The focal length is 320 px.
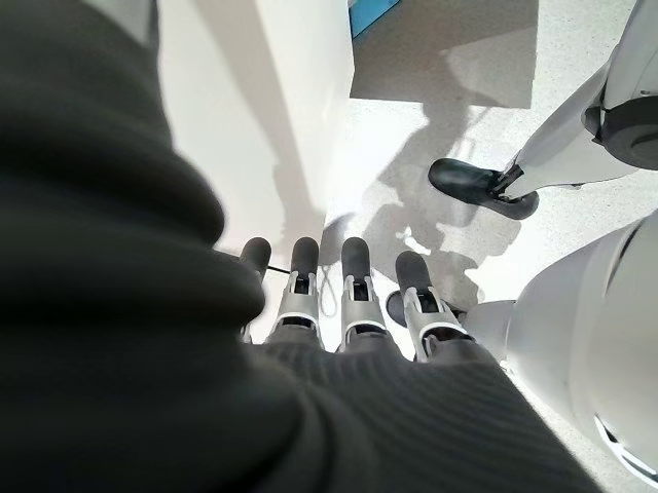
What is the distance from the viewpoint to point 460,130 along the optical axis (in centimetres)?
63.7

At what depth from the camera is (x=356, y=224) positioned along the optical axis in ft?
2.017

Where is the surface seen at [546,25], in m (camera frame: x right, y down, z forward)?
(0.487, -0.409, 0.681)

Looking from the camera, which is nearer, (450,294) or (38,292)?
(38,292)

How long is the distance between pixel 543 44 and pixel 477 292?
1.722 feet

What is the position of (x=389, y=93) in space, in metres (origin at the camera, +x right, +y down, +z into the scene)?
(0.167, -0.271, 0.674)

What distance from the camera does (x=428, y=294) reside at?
10.4cm

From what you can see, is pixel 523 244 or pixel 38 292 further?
pixel 523 244

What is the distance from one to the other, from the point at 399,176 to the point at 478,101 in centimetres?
21.7

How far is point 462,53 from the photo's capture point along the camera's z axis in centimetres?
68.1

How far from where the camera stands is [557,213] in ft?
1.877

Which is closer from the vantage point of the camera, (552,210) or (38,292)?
(38,292)

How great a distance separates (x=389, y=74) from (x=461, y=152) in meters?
0.223

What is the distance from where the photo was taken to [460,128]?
2.095ft

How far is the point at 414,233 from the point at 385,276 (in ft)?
0.319

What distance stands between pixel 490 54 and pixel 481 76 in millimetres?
55

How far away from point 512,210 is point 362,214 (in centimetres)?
24.6

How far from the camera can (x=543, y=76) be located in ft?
2.128

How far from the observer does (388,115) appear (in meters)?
0.662

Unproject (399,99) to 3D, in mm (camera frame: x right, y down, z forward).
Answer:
(186, -258, 667)

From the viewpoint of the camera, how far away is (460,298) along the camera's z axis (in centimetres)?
55.4
